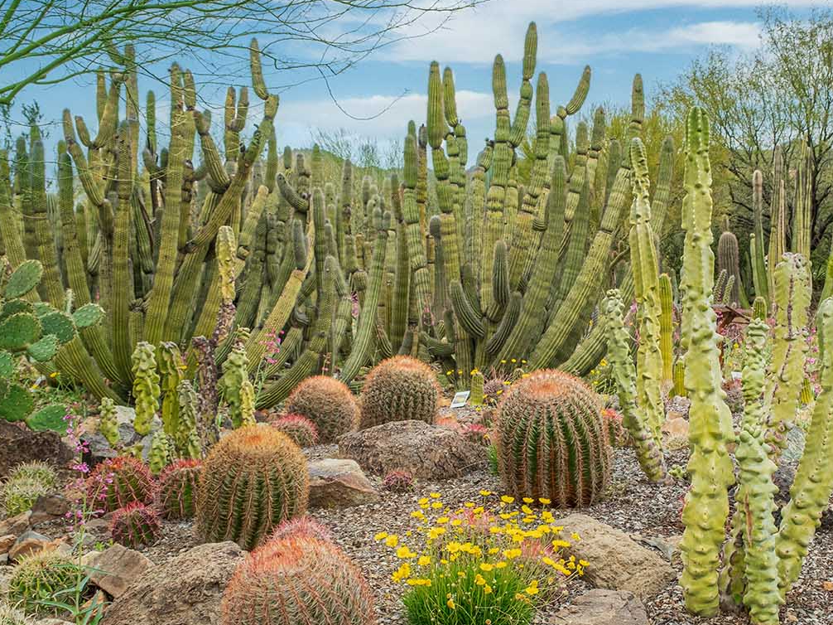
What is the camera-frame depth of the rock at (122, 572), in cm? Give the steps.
Edges: (133, 549), (95, 587)
True span across the line of sight ≈ 25.9 cm
Span in pixels = sqrt((133 - 95)^2 + (587 - 549)^2) = 54 px
Focal length ≈ 990 px
Distance from the camera = focal length * true span / span in pixels = 990 * 25.9 / 54 = 474.8 cm
